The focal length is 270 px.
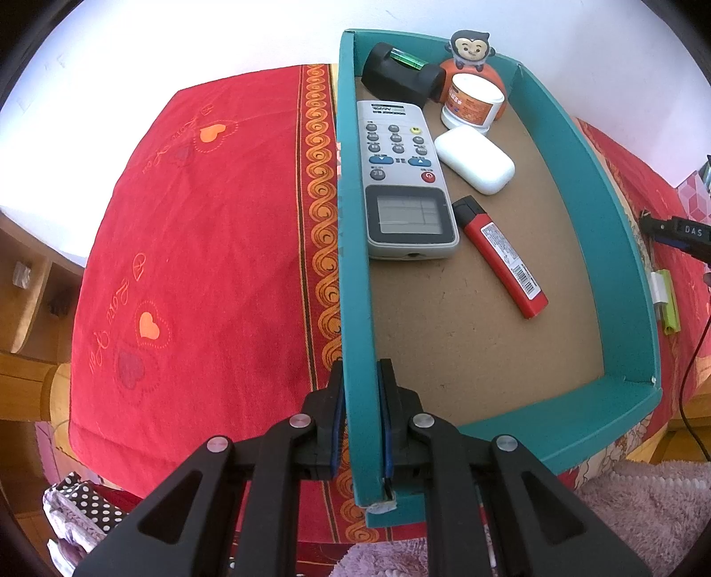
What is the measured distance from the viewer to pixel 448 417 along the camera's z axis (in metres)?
0.124

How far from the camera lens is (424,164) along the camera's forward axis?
148 millimetres

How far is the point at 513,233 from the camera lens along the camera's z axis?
15.6cm

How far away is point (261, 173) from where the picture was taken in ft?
0.527

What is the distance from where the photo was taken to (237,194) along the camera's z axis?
15.5 cm

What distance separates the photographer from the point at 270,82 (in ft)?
0.646

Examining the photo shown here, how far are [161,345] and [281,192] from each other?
0.390 feet

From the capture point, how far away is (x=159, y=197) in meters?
0.155

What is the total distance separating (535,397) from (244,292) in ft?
0.578

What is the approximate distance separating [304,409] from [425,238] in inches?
3.88

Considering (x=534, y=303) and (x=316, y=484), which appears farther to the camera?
(x=534, y=303)

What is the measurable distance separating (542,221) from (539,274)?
0.046 metres

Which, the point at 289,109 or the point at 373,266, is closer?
the point at 373,266

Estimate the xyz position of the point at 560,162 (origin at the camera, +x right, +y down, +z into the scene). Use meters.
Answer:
(0.167, -0.113, 0.162)

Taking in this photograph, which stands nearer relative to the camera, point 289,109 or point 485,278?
point 485,278

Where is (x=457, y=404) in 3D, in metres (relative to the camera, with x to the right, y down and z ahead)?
(0.050, 0.055, 0.126)

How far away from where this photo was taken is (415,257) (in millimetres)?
137

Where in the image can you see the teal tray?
[622,248]
